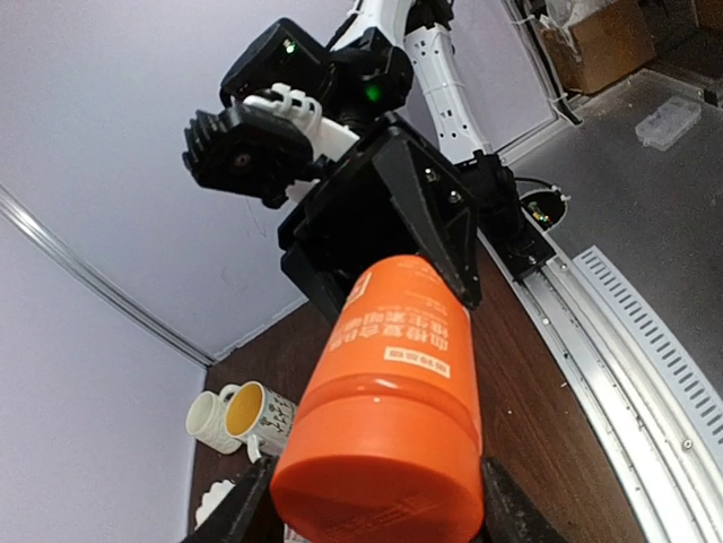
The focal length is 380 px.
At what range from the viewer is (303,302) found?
2.568 feet

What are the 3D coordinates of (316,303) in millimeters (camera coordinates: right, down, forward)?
(-27, 10, 187)

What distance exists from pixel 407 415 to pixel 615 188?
0.559m

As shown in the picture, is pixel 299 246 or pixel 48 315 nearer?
pixel 299 246

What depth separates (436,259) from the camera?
149 millimetres

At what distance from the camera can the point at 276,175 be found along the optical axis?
0.160 meters

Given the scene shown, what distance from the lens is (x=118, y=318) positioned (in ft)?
2.478

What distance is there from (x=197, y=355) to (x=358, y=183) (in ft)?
2.897

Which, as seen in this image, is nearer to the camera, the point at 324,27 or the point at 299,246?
the point at 299,246

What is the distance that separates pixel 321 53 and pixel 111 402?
0.752m

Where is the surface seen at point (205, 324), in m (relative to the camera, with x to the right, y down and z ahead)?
(-0.412, 0.101, 0.875)

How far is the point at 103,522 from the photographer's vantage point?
462 mm

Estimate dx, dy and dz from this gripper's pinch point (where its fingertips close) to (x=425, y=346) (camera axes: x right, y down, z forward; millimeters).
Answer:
(13, -36, 7)

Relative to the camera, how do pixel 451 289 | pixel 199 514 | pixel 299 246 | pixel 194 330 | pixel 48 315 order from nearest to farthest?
pixel 451 289
pixel 299 246
pixel 199 514
pixel 48 315
pixel 194 330

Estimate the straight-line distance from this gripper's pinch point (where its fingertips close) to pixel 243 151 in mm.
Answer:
126

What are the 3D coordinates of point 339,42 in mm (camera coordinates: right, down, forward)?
(-31, -230, 315)

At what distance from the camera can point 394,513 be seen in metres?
0.072

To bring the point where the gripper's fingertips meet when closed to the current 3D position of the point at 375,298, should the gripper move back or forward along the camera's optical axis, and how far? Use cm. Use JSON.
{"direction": "forward", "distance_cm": 3.2}

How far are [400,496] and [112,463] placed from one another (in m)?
0.753

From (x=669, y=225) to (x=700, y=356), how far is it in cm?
18.8

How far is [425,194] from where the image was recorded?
0.514 ft

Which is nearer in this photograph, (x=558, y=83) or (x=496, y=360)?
(x=496, y=360)

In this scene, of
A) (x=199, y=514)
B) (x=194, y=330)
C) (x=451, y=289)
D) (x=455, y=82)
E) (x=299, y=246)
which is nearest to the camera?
(x=451, y=289)

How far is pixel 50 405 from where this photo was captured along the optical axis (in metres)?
0.501

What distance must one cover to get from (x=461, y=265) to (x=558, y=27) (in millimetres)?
706

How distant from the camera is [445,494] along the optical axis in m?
0.070

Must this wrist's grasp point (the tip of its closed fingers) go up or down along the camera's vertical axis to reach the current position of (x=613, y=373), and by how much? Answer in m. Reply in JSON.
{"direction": "down", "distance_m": 0.043}
